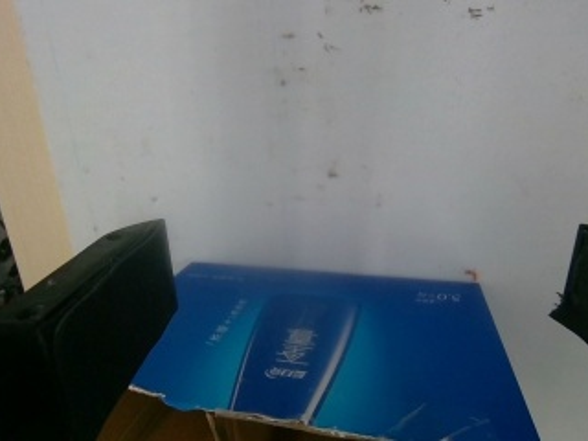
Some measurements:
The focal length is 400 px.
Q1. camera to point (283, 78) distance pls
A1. About 29.1 centimetres.

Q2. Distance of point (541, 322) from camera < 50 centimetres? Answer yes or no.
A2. Yes.

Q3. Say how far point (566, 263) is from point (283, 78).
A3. About 25.4 centimetres.

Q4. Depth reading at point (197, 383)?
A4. About 21.1 centimetres.

